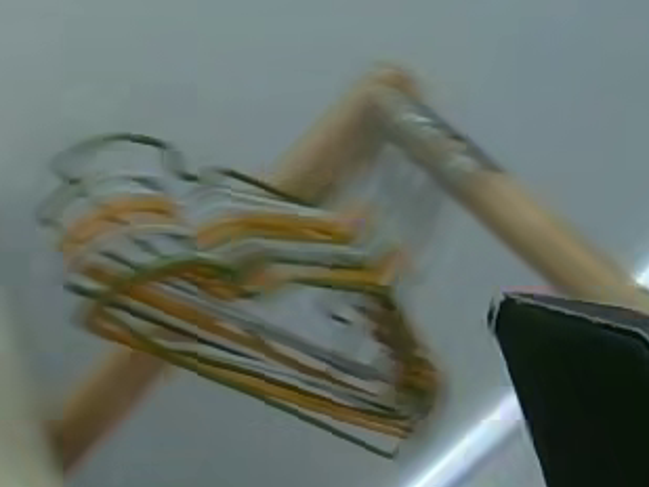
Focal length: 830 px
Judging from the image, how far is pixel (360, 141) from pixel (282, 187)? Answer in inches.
My estimate is 2.2 inches.
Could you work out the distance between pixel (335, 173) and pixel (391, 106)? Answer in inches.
I get 2.1 inches.
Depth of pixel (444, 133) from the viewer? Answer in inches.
Its depth is about 19.4 inches.
